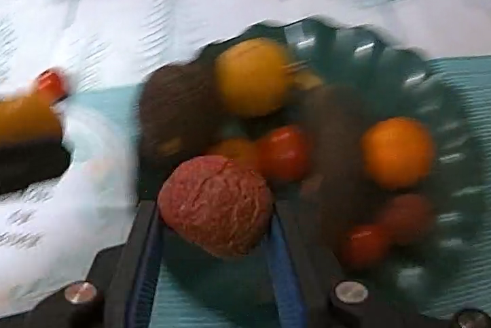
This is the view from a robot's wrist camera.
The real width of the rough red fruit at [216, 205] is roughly 3.2 cm.
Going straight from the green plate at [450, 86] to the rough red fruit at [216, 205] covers 23.6 cm.
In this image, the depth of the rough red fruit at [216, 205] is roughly 11.3 cm.
